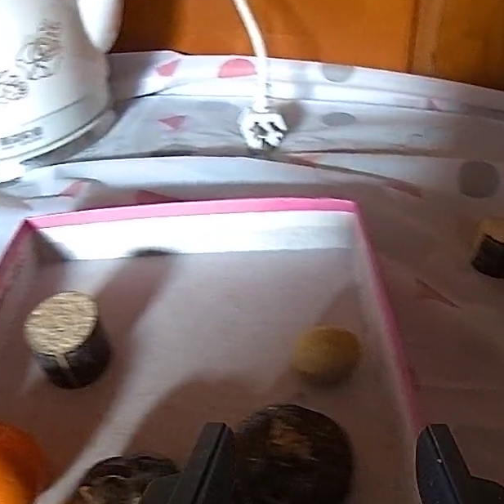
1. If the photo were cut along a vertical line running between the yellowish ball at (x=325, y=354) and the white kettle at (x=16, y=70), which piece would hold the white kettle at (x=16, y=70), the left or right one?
Left
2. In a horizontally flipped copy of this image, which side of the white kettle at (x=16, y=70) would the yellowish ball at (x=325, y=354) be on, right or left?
Left
